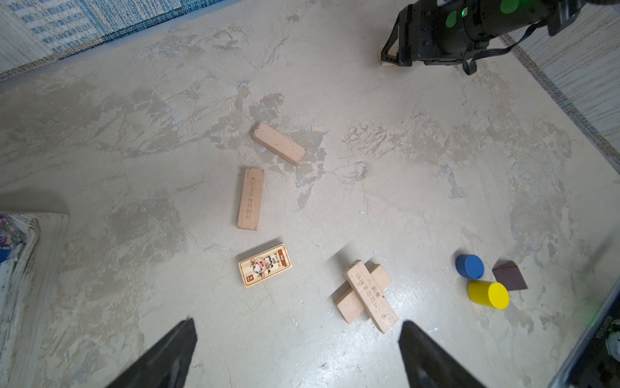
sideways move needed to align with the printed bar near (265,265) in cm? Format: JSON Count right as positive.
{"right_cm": -3.7}
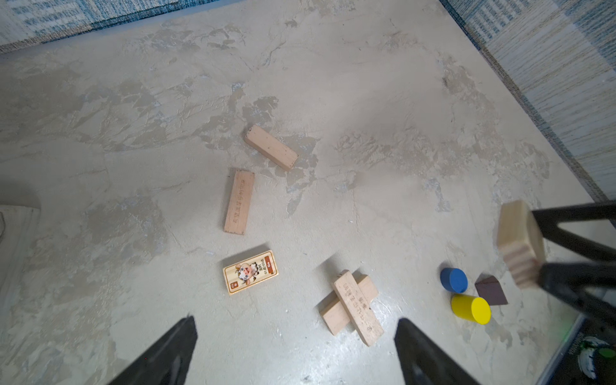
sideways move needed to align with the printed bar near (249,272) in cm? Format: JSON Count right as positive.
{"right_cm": -5.1}
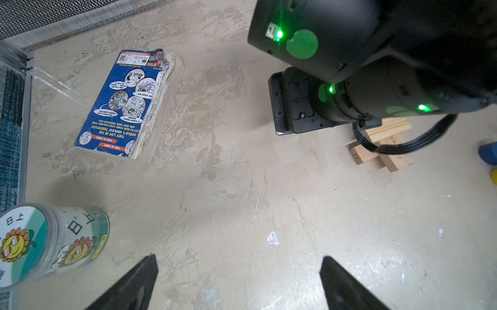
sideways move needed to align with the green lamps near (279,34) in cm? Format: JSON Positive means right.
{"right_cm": 2.2}
